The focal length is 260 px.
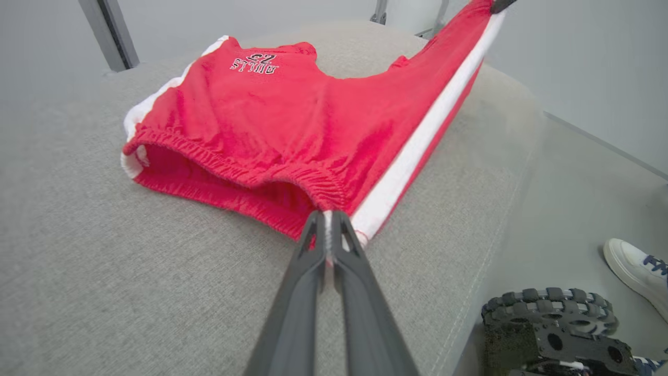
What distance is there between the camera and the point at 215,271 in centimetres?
16.2

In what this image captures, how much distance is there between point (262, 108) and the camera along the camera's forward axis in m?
0.255

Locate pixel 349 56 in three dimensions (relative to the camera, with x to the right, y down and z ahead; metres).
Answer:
(0.026, -0.236, 0.432)

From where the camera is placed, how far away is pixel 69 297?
0.136 meters

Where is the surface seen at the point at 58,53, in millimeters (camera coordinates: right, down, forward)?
(-534, -276, 463)

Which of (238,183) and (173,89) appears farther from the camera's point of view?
(173,89)

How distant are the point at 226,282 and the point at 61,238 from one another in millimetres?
110

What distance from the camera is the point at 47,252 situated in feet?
0.489

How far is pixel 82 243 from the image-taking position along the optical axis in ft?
0.513

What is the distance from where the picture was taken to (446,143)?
30.0 cm

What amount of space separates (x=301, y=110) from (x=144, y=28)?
560 mm

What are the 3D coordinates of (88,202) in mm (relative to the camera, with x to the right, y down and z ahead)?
(-174, 4, 176)

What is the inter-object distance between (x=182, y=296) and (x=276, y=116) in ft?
0.569

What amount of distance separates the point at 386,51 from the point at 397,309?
1.533 feet

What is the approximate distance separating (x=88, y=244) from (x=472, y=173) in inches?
13.21

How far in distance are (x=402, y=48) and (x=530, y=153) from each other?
12.60 inches

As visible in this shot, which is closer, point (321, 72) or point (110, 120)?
point (110, 120)

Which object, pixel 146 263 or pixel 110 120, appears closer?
pixel 146 263

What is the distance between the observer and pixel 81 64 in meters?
0.500

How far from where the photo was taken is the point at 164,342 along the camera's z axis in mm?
135

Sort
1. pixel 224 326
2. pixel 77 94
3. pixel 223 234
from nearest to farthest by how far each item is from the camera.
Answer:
pixel 224 326 < pixel 223 234 < pixel 77 94

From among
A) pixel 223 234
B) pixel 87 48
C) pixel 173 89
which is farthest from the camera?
pixel 87 48

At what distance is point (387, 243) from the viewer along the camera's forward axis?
0.665 ft
